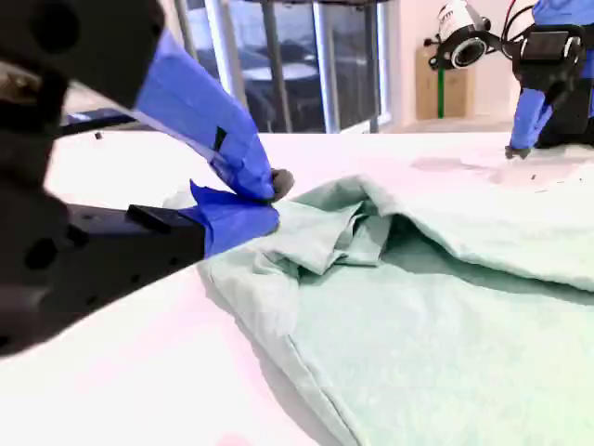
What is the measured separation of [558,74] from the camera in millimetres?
349
